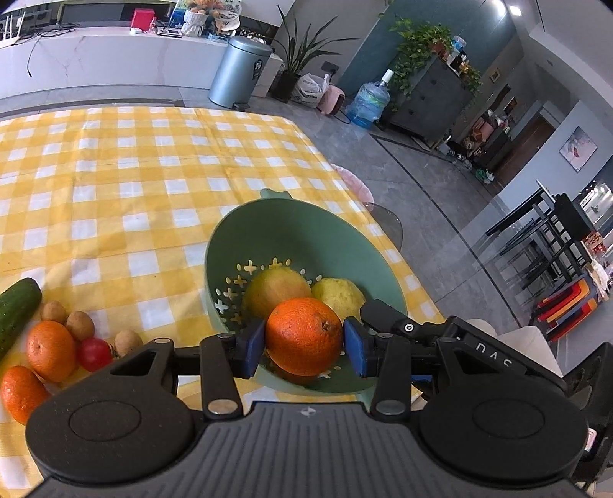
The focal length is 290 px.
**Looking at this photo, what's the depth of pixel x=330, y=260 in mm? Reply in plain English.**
Pixel x=330, y=260 has a depth from the camera of 333mm.

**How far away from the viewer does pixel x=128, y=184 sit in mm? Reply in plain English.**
From the look of it, pixel x=128, y=184 is 299mm from the camera.

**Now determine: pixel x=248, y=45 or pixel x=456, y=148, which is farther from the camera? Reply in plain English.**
Comparing pixel x=248, y=45 with pixel x=456, y=148, the object at greater depth is pixel x=456, y=148.

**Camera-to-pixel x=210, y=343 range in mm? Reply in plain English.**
The camera is separated from pixel x=210, y=343 by 96mm.

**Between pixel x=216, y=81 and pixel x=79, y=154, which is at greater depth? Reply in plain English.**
Ranking pixel x=216, y=81 and pixel x=79, y=154 by depth, the farther comes out as pixel x=216, y=81.

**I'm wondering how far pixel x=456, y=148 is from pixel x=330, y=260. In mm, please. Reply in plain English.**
The Euclidean distance from pixel x=330, y=260 to pixel x=456, y=148 measures 4331mm.

